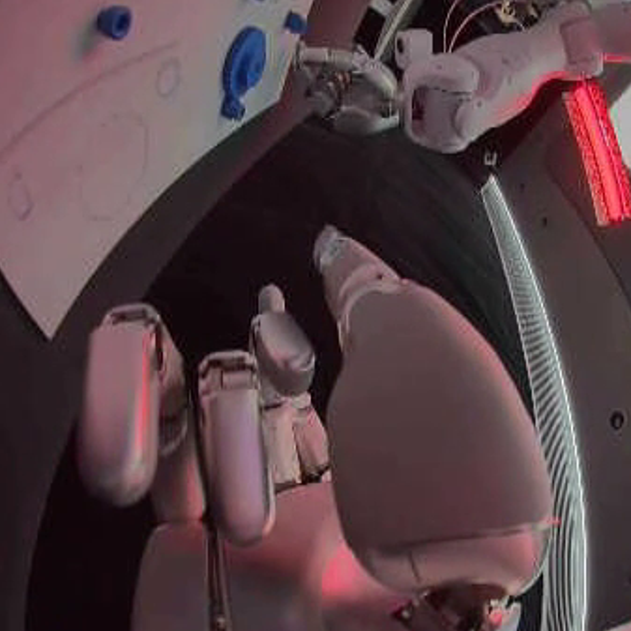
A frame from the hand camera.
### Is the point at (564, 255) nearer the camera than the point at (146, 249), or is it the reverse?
Closer: the point at (146, 249)

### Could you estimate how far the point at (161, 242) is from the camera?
It's about 0.26m away.

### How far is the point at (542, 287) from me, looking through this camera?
I'd estimate 1.35m.

